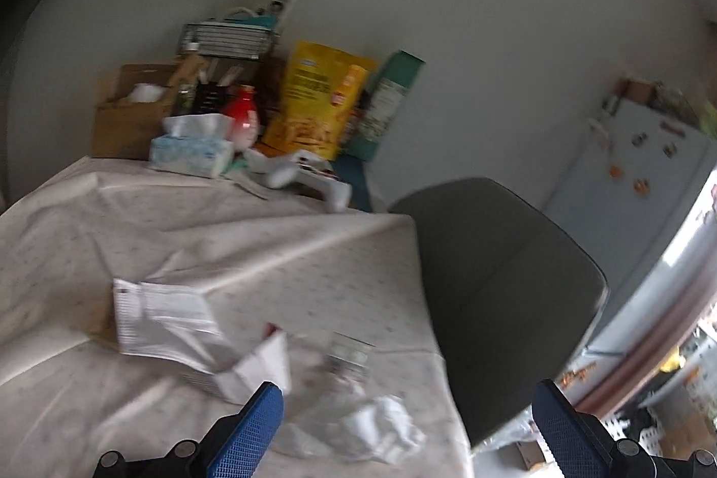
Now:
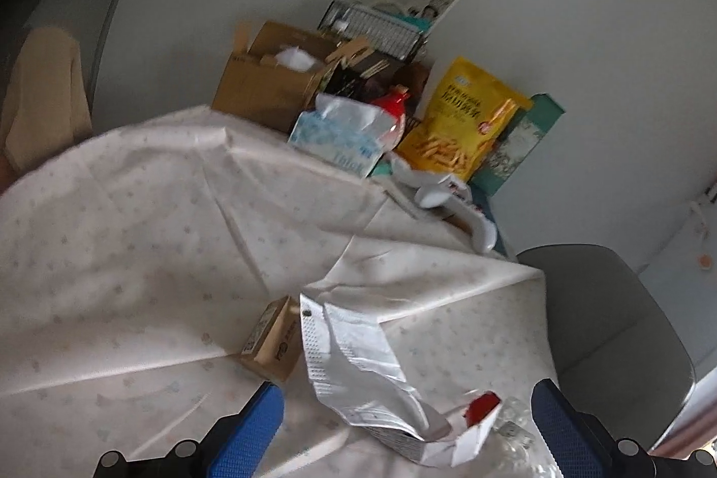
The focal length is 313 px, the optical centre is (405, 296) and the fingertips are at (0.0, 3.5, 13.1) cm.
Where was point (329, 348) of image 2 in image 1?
[141, 313]
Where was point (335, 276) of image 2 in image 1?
[172, 264]
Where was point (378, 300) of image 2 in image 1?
[204, 273]
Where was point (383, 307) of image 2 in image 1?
[207, 278]
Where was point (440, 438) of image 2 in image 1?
[225, 370]
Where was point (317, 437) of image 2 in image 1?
[146, 386]
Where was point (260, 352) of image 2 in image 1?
[96, 325]
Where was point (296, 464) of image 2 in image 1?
[130, 409]
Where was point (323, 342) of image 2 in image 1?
[136, 310]
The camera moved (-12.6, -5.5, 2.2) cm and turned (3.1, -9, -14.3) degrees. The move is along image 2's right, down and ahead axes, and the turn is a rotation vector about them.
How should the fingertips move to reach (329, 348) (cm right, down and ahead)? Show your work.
In image 1: (141, 313)
Lens distortion: too large to triangulate
Estimated depth ≈ 18.1 cm
Right of the camera = (x - centre x) × depth / focal length = (329 - 405) × 18.1 / 313 = -4.4 cm
Down from the camera = (y - centre y) × depth / focal length = (348 - 296) × 18.1 / 313 = 3.0 cm
From the fingertips = (right, down, depth) - fingertips = (-4.4, 3.0, 18.1) - (0.0, 3.5, 13.1) = (-4.4, -0.5, 5.0) cm
Would closing now pinch that exact spot? no
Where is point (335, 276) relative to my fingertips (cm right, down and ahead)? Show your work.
In image 1: (172, 264)
Lens distortion: too large to triangulate
Estimated depth ≈ 27.9 cm
Right of the camera ≈ -6.4 cm
Down from the camera ≈ -1.8 cm
From the fingertips = (right, down, depth) - fingertips = (-6.4, -1.8, 27.9) - (0.0, 3.5, 13.1) = (-6.4, -5.3, 14.8) cm
Would closing now pinch that exact spot? no
